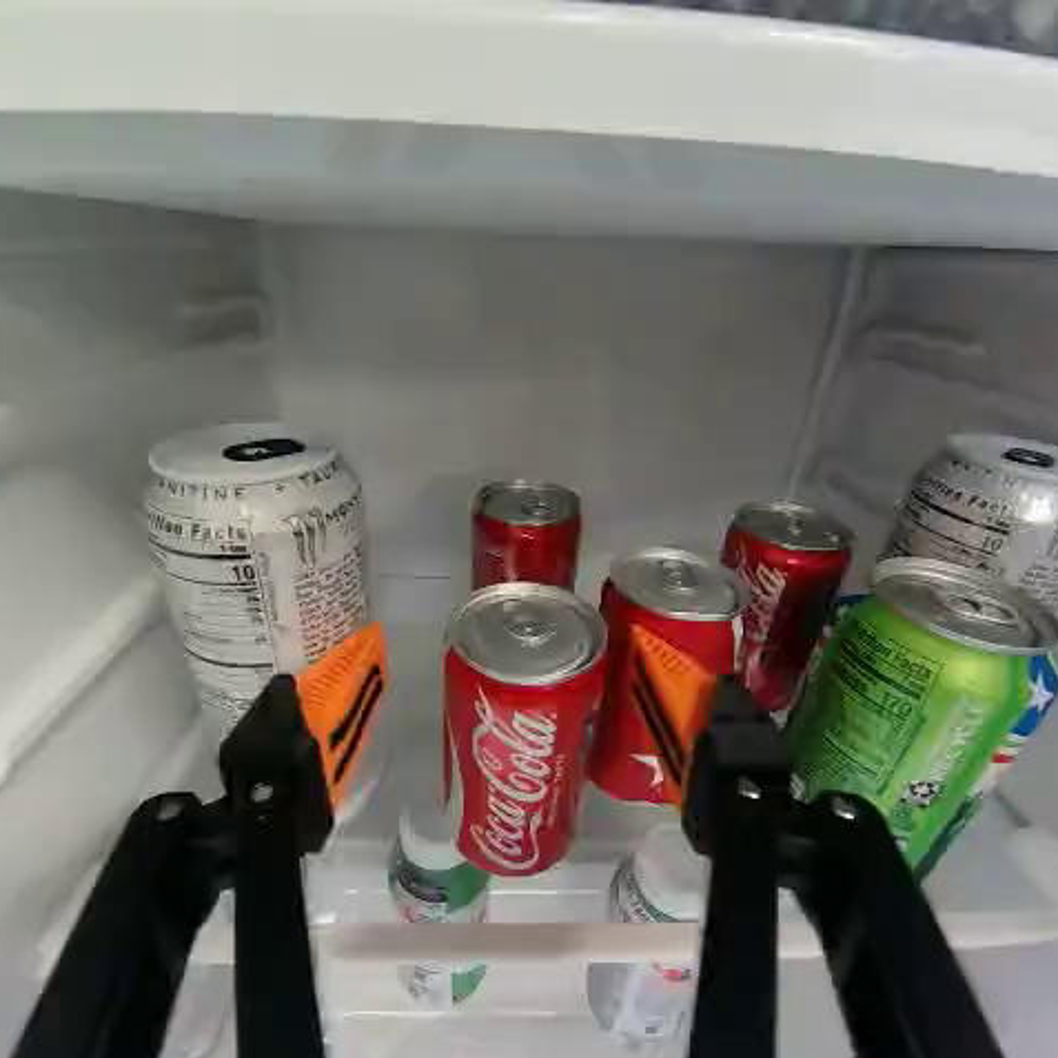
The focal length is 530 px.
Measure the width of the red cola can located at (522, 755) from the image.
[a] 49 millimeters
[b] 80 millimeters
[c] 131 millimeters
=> a
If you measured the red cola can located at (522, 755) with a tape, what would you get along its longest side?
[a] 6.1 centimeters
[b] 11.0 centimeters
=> b
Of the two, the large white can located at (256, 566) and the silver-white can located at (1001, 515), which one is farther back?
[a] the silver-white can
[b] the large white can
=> a
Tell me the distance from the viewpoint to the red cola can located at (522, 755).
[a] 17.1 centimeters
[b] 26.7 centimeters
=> a
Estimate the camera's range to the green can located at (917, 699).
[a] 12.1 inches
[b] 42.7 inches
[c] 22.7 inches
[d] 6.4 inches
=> d
